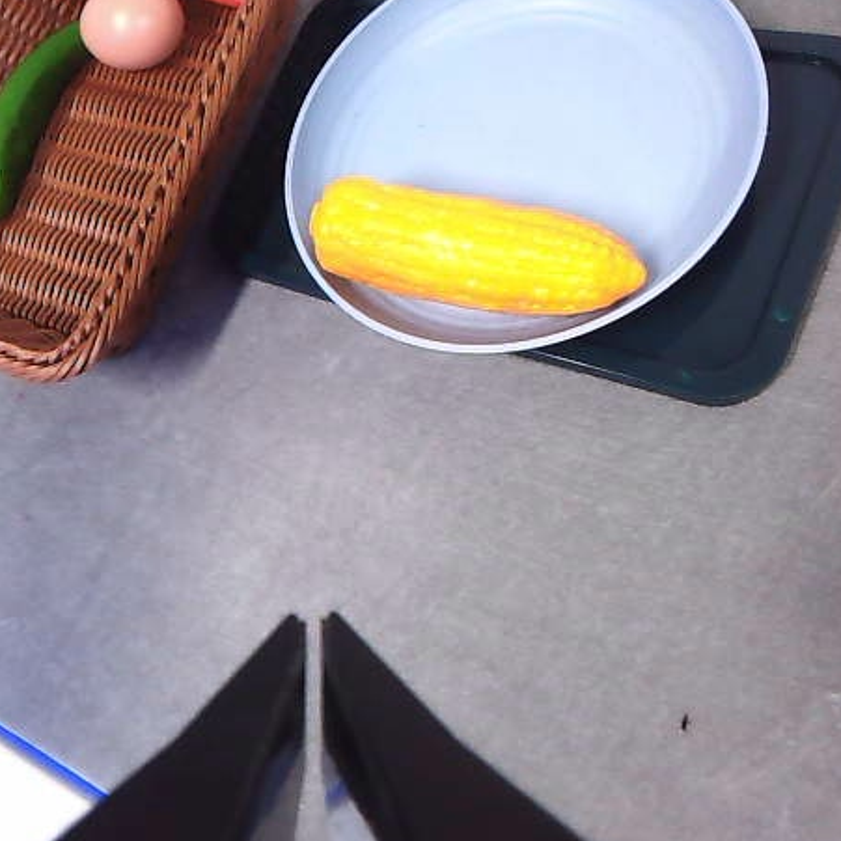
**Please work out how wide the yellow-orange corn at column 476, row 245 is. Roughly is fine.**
43 mm.

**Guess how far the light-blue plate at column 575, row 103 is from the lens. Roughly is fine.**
379 mm.

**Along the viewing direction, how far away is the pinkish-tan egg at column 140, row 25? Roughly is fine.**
442 mm.

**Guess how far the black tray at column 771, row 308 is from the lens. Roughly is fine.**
324 mm.

